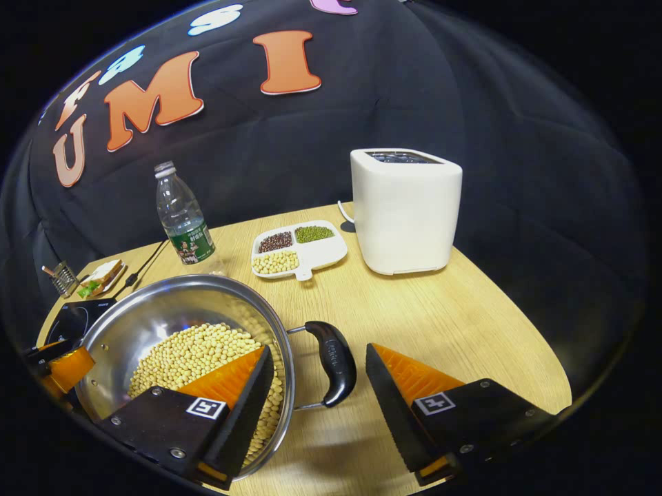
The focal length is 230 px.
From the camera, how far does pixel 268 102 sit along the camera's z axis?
17.79 inches

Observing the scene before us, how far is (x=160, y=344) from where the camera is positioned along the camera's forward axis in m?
0.18

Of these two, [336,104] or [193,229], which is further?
[336,104]

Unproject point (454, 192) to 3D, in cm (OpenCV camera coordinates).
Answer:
(14.5, -7.3, 22.0)

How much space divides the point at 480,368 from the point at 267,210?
636 mm

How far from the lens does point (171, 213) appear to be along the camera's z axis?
231 millimetres

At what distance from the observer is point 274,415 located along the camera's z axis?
116 mm

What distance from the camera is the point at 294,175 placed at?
58.3 cm

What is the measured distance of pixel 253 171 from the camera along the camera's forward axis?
1.799ft

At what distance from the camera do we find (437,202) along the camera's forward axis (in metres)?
0.23

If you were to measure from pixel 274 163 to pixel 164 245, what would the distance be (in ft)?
1.30

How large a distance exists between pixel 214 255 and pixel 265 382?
254 mm

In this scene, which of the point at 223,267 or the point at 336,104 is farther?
the point at 336,104

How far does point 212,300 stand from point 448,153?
0.76 meters

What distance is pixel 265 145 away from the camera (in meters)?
0.52

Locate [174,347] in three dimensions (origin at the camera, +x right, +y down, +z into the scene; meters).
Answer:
(-0.178, 0.130, 0.180)

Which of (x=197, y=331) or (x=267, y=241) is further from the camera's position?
(x=267, y=241)

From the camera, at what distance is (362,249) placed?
0.32 metres

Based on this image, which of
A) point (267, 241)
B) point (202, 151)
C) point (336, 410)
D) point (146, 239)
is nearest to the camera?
point (336, 410)

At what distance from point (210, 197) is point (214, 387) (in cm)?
60.4

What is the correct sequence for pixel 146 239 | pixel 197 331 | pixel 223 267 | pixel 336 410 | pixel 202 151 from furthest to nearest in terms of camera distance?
1. pixel 146 239
2. pixel 202 151
3. pixel 223 267
4. pixel 197 331
5. pixel 336 410

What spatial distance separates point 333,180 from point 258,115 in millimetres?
305

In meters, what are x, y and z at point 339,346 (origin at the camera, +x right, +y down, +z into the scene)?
(0.007, 0.074, 0.132)
